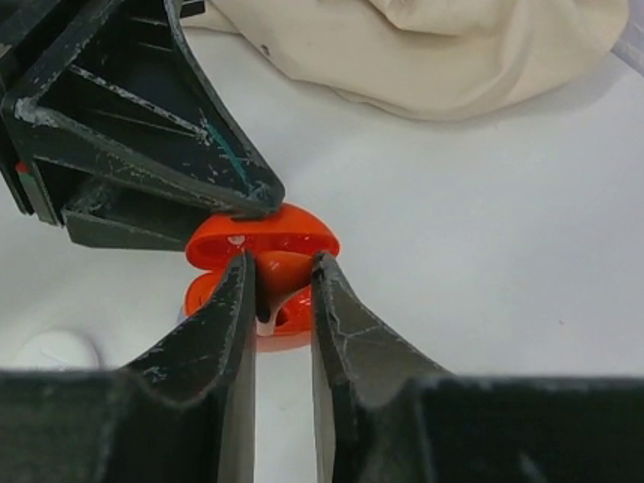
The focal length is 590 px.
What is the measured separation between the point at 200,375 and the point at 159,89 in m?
0.14

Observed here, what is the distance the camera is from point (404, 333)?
1.252 ft

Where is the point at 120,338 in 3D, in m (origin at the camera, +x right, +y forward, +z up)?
(-0.121, 0.352, -0.058)

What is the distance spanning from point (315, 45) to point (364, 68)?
0.04 m

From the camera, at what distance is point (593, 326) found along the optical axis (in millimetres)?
404

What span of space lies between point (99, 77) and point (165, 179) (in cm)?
4.9

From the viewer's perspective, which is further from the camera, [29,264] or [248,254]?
[29,264]

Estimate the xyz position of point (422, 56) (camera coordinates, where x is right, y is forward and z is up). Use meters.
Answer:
(0.077, 0.446, 0.143)

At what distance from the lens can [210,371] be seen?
7.7 centimetres

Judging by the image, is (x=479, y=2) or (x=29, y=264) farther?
(x=479, y=2)

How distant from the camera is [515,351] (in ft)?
1.27

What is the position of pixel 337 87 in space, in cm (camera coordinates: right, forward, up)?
(1.1, 43.4, 11.5)

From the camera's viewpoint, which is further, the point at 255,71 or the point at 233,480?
the point at 255,71

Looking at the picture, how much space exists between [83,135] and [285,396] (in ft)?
0.76

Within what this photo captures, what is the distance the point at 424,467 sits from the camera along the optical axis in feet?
0.13

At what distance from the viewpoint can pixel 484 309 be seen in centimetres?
39.7

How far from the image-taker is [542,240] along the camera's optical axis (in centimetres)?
42.6

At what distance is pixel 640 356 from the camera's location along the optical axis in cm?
39.9

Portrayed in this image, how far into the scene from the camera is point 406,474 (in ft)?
0.15

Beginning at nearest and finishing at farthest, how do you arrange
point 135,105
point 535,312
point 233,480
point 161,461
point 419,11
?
1. point 161,461
2. point 233,480
3. point 135,105
4. point 535,312
5. point 419,11

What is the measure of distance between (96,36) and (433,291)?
27.8 cm

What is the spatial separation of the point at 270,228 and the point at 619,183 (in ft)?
1.24

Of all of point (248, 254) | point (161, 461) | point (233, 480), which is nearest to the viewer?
point (161, 461)
